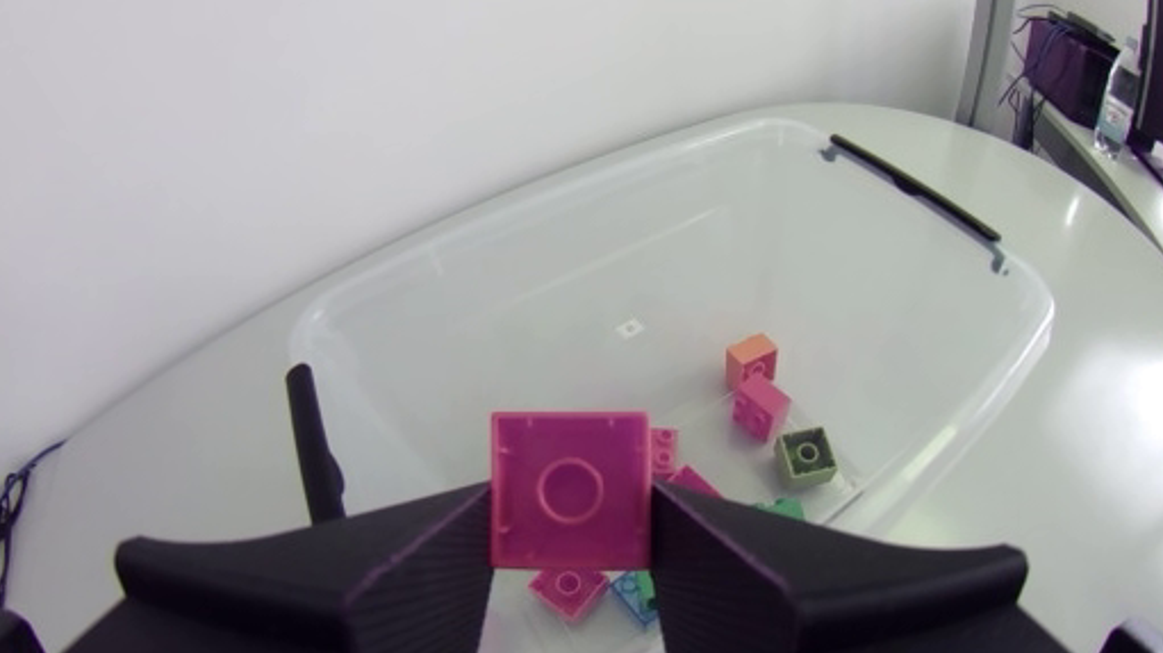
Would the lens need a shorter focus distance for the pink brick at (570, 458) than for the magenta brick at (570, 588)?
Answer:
yes
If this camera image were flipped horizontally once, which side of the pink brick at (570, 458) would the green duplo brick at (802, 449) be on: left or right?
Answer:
left
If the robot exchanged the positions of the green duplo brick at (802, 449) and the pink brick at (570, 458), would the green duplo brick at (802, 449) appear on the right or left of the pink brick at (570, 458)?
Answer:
left
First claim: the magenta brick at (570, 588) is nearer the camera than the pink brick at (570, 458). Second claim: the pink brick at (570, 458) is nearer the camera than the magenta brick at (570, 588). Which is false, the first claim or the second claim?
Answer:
the first claim
